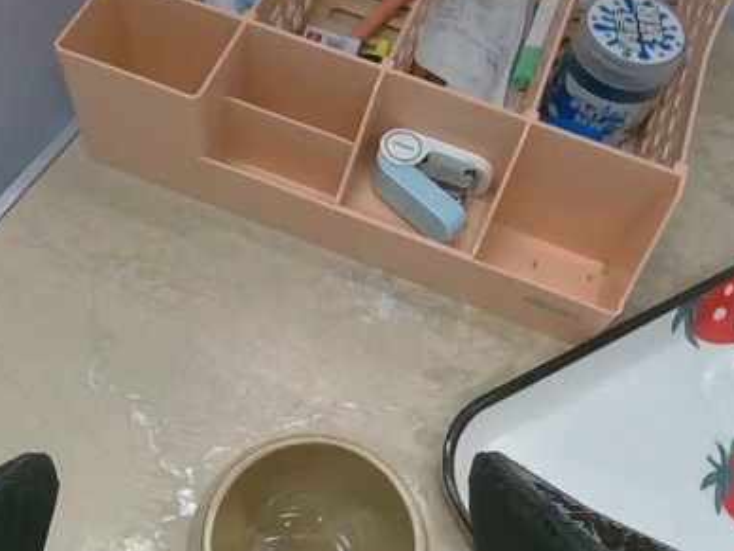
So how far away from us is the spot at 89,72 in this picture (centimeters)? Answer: 38.6
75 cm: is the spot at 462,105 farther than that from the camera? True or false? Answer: false
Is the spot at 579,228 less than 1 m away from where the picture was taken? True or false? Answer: true
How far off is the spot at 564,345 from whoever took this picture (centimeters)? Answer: 43.3
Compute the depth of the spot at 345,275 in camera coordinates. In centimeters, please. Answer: 43.6
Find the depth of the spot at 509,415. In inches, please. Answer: 15.8
